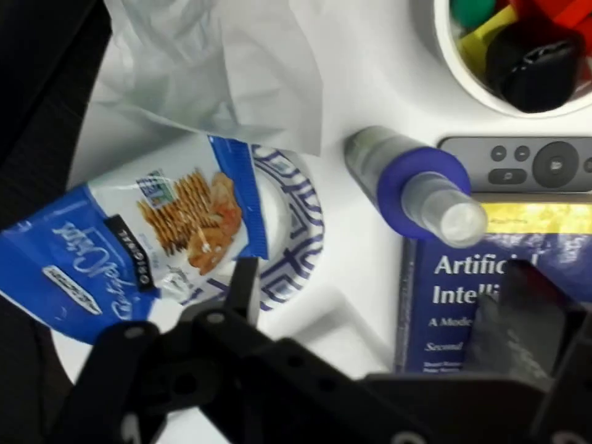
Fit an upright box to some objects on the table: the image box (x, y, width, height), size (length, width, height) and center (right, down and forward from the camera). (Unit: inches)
clear purple bottle: [345, 126, 142, 122], [1.8, 1.6, 7.3], [2.4, -1.3, 11.0] in

